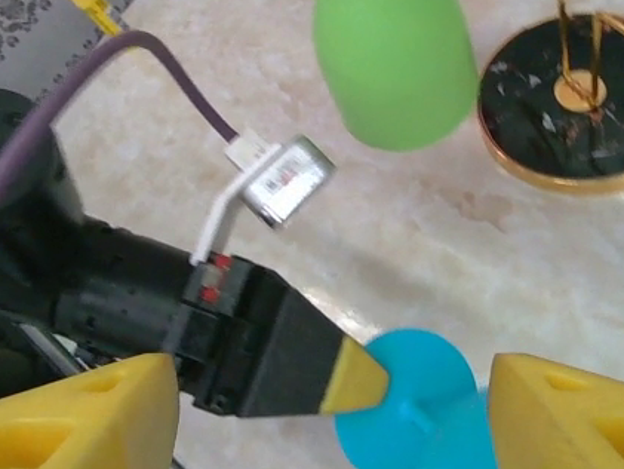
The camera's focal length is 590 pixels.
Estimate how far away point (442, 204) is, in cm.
45.3
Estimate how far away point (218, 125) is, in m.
0.316
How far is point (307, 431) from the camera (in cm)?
40.6
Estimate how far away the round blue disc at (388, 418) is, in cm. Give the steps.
Physical size ≈ 7.1 cm
Edges: (356, 467), (443, 338)
Size in pixels = √((443 − 356)² + (467 − 338)²) = 156 px
Distance = focal length × physical size ÷ size in pixels = 590 × 7.1 ÷ 156 = 26.9 cm
